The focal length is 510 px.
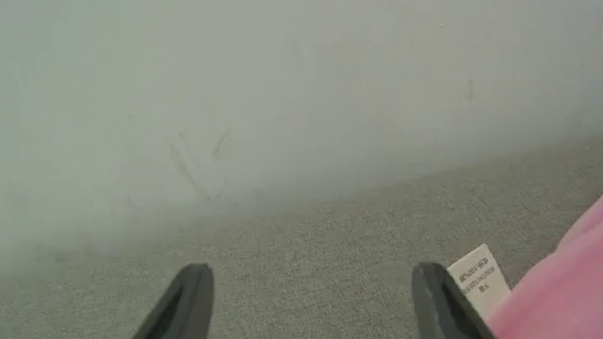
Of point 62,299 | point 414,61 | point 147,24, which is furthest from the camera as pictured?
point 414,61

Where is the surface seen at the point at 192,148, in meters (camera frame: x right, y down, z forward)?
(-0.096, -0.018, 0.461)

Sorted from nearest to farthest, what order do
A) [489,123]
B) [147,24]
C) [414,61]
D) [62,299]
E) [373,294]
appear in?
1. [373,294]
2. [62,299]
3. [147,24]
4. [414,61]
5. [489,123]

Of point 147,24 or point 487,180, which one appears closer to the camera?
point 487,180

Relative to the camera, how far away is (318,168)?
0.500 m

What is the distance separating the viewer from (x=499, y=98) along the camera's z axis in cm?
47.9

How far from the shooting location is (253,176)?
1.616 feet

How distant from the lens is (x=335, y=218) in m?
0.326

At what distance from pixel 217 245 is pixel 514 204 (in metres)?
0.188

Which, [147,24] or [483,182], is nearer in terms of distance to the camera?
[483,182]

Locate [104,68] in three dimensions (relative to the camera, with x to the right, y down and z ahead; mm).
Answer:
(-147, -76, 397)

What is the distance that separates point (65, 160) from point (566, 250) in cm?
39.3

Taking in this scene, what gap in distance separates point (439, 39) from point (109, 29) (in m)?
0.256

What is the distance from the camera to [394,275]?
0.277 meters

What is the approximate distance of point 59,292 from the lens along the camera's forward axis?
329 mm

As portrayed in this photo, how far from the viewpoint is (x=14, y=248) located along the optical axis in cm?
50.5

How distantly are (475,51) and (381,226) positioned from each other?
21.4cm

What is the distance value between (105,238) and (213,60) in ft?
0.735

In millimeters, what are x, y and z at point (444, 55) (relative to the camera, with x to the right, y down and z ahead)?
(123, -98, 437)

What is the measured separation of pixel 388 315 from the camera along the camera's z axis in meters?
0.256

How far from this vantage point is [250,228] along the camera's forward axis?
13.36 inches

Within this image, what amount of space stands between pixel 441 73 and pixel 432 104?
0.032 m
